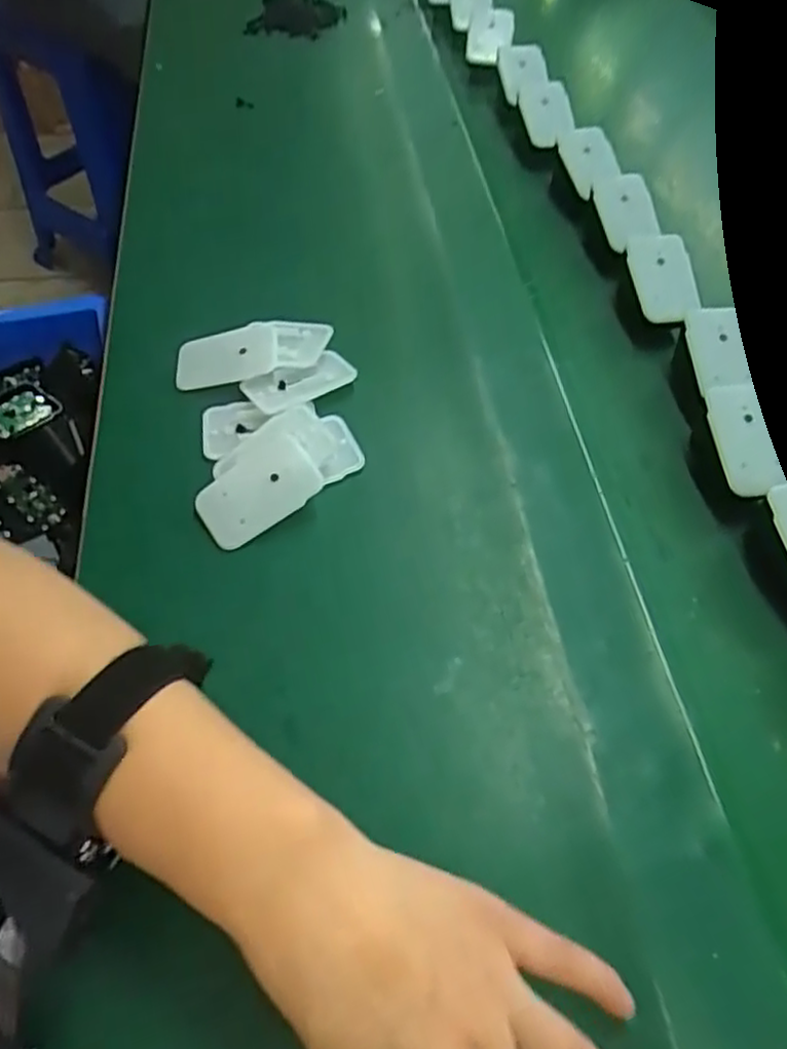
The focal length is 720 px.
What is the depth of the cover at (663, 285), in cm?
48.5
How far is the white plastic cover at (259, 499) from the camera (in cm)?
41.1
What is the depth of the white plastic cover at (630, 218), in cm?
52.2
